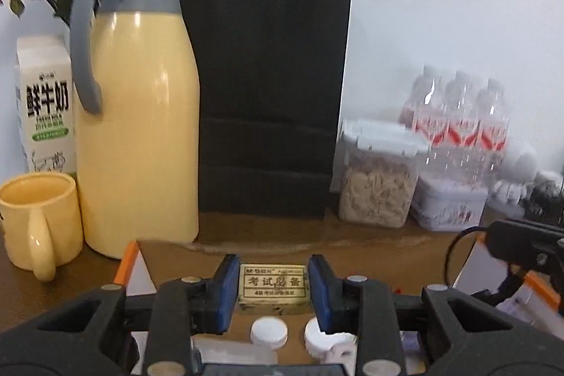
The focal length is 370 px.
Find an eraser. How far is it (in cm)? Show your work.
Position in the image: (274, 288)
Endpoints: (273, 264), (273, 314)
Size in pixels = 314 − 264 = 50 px
True size ≈ 1.9 cm
Depth = focal length × true size ÷ size in pixels = 370 × 1.9 ÷ 50 = 14.1 cm
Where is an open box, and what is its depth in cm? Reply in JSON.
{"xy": [133, 263], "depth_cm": 25.4}
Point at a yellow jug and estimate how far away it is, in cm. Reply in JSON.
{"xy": [138, 120], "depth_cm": 32.4}
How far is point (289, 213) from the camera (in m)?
0.503
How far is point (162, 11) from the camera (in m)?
0.321
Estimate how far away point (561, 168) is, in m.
0.616
